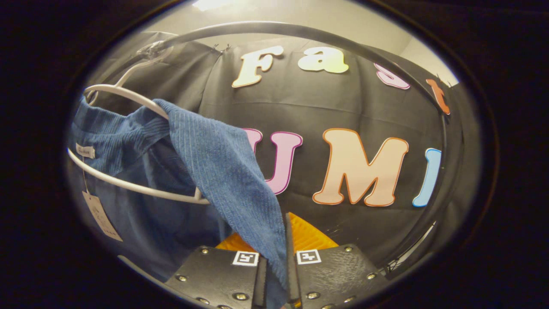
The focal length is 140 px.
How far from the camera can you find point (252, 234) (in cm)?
8.4

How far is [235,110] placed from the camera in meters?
0.60

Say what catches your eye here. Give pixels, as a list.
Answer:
- loaded hanger [128,185]

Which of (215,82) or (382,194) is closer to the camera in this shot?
(382,194)

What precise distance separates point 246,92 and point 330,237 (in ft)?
2.68

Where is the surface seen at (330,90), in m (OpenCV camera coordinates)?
(0.225, -0.310, 0.462)

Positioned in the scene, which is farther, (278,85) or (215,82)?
(215,82)

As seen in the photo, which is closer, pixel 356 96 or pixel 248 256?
pixel 248 256

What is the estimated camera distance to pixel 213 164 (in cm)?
9.5

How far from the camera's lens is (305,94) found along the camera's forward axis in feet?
1.63

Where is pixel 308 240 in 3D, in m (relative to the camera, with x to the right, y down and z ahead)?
(0.025, 0.070, 0.083)

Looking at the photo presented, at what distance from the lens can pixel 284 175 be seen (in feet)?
1.60

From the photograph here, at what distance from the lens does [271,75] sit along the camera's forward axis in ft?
1.86

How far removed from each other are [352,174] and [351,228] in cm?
23.6

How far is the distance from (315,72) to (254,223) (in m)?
0.67

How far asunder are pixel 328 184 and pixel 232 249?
0.42 meters

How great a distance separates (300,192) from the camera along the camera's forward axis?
46.7 cm

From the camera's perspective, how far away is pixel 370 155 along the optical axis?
0.39 m
